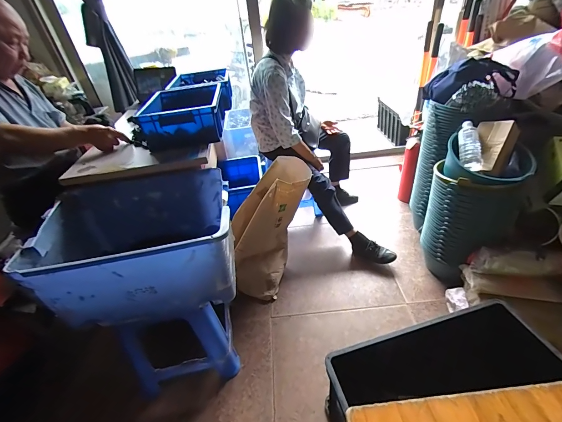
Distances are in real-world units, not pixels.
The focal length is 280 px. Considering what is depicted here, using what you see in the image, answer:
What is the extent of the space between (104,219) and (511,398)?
1045 millimetres

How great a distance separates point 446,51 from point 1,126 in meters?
1.872

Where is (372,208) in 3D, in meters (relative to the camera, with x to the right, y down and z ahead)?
(0.621, -0.020, 1.902)

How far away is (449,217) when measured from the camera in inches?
43.84

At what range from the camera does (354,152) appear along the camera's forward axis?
7.794 ft

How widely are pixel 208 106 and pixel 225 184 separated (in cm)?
27.5

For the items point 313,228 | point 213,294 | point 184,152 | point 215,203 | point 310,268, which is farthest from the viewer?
point 313,228

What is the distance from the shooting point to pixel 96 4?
1.507 metres

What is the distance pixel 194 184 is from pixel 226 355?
630 mm

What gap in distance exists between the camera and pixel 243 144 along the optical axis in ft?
7.904

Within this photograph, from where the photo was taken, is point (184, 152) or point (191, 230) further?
point (191, 230)

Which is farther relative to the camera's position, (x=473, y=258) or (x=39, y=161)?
(x=473, y=258)

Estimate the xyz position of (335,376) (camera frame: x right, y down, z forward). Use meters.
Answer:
(0.148, 0.446, 0.758)

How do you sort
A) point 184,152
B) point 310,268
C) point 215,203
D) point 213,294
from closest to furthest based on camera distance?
point 213,294 < point 184,152 < point 215,203 < point 310,268

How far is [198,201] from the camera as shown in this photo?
1010mm

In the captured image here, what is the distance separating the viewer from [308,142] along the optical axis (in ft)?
4.874

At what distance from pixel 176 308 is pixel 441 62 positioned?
5.706 ft

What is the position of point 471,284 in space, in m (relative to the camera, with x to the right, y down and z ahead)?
(0.733, 0.285, 1.081)

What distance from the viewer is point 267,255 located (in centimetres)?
139.2

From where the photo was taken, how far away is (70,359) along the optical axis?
101.2cm

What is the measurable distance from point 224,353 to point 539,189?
4.412ft

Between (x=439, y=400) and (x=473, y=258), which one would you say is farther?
(x=473, y=258)

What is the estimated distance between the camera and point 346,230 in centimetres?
148.5
